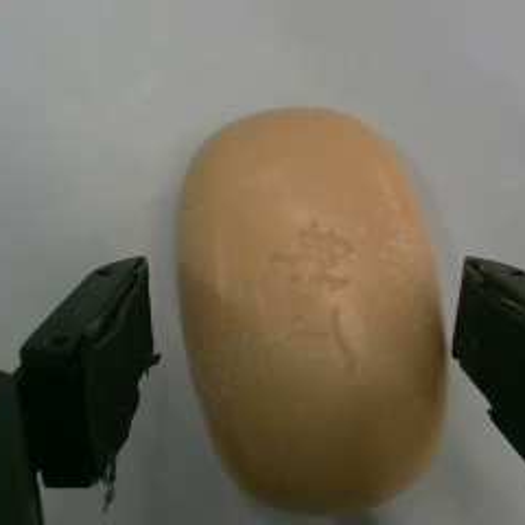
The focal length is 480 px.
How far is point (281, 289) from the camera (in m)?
0.09
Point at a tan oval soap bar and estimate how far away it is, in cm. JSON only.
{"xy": [311, 318], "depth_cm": 8.5}
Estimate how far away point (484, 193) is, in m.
0.13
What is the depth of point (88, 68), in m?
0.13
